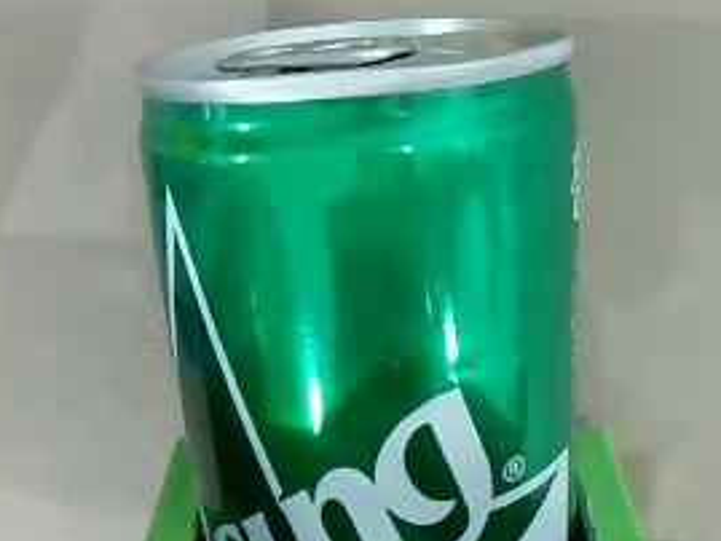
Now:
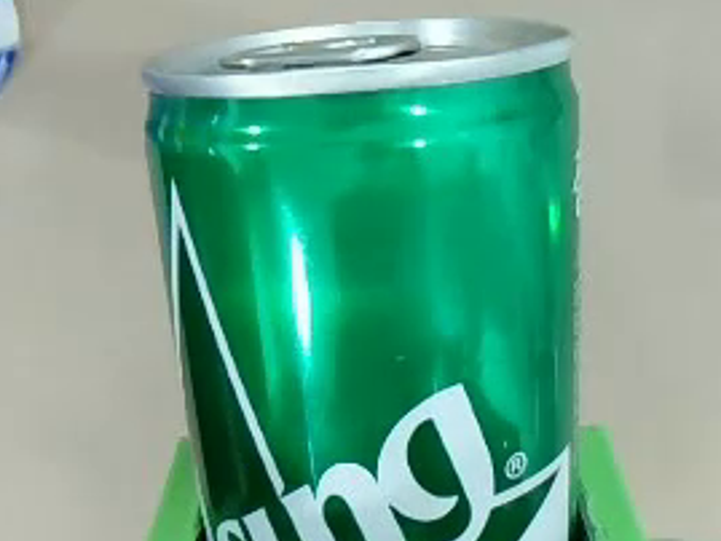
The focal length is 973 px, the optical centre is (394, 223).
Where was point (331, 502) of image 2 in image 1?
moved
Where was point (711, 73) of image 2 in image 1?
out of view
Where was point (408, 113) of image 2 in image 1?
moved
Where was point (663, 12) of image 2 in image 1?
out of view
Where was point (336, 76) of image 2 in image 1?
moved
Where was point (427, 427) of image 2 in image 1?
moved
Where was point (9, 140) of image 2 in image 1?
out of view
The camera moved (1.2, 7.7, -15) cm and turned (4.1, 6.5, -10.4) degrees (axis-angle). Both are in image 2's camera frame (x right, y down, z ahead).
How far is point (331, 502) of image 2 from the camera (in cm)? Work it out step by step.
Match in image 1: it moved, so can't triangulate
Depth ≈ 10.4 cm
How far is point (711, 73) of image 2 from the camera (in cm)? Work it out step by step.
Match in image 1: out of view, so can't triangulate
Depth ≈ 29.3 cm
